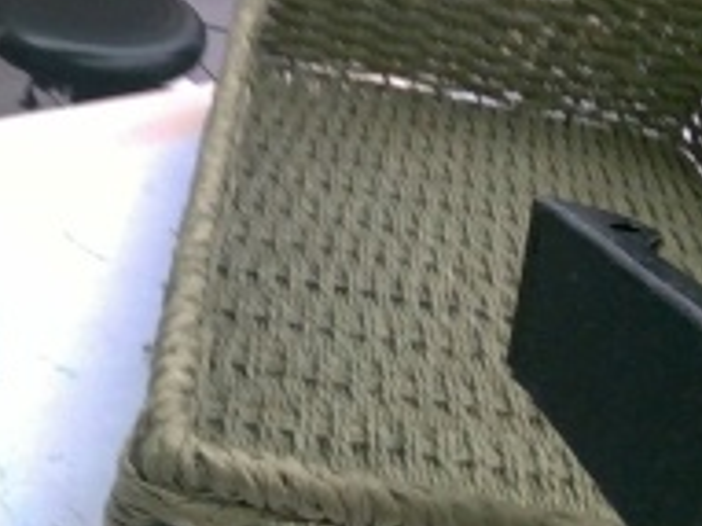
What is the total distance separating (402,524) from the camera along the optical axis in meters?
0.099

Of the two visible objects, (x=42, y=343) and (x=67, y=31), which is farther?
(x=67, y=31)

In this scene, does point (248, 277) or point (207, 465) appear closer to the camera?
point (207, 465)

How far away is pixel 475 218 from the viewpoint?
383 millimetres

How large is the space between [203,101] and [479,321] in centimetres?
18.7

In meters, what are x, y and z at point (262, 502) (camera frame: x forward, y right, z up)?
(0.093, -0.011, -0.028)

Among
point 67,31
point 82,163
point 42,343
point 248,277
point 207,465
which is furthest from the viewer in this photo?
point 67,31

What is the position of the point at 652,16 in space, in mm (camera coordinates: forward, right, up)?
(448, 151, 128)

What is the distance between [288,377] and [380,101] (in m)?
0.225

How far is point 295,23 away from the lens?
0.437 metres

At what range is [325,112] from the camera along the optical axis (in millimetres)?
429

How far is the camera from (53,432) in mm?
235

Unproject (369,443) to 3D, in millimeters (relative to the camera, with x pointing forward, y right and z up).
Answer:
(261, 4, -57)

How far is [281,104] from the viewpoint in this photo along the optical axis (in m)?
0.424

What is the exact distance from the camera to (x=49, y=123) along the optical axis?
38.2 centimetres

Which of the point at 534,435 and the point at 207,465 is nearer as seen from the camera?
the point at 207,465

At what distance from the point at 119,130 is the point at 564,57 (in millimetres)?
243

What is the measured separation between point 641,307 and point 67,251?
25.3 cm

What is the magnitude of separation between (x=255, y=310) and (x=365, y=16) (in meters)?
0.213

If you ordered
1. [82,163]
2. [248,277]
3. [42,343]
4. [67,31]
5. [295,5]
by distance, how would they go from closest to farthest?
1. [42,343]
2. [248,277]
3. [82,163]
4. [295,5]
5. [67,31]

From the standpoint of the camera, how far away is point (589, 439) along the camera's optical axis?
9.7 cm

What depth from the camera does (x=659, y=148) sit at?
485mm

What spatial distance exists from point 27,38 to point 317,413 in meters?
0.861
